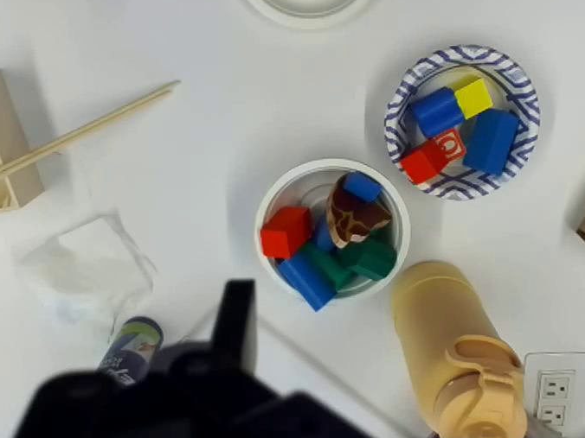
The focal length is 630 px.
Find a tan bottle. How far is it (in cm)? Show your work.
Position in the image: (435, 318)
Edges: (407, 371), (504, 342)
Size in pixels = sqrt((504 - 407)^2 + (371 - 342)^2) = 101 px
Real size ≈ 8.6 cm
Distance = focal length * real size / size in pixels = 630 * 8.6 / 101 = 53.6 cm
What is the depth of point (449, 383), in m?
0.515
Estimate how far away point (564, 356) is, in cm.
73.7
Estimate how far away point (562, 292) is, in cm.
70.5
